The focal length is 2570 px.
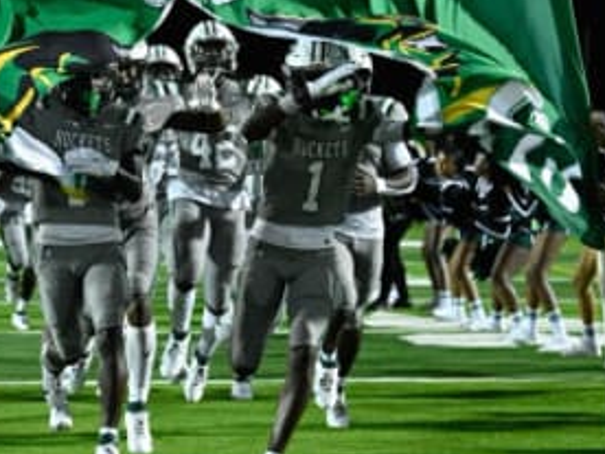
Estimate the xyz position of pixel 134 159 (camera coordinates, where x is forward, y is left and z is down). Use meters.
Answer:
(13.90, 0.91, -0.37)

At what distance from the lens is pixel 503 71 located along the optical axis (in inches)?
552

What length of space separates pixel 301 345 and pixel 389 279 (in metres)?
18.3

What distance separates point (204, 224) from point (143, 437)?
14.5ft

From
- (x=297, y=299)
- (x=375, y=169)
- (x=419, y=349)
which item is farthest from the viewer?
(x=419, y=349)

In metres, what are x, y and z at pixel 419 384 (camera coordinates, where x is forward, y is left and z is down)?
(20.01, -0.91, 1.22)

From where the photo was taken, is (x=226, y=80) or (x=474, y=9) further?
(x=226, y=80)

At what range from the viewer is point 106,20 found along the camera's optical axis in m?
13.9

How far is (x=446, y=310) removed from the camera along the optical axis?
29.2m

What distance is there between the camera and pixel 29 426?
16461mm

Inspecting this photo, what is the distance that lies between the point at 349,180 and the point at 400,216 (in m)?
16.0

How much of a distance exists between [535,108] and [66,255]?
2.64 m

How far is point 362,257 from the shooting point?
1698 cm

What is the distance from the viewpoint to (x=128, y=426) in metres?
14.7

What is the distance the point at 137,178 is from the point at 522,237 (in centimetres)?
1057

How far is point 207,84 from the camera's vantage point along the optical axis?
17.9m

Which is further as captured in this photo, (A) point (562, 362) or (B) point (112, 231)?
(A) point (562, 362)

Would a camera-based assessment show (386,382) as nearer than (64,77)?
No

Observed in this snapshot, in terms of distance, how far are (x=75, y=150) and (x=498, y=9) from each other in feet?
8.11

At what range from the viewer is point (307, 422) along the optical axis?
16778 mm

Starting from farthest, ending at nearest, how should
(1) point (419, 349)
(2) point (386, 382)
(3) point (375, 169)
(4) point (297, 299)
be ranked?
(1) point (419, 349), (2) point (386, 382), (3) point (375, 169), (4) point (297, 299)

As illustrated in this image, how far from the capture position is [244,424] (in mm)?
16626

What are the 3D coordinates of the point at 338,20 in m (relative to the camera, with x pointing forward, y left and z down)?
(14.18, -0.20, -1.13)
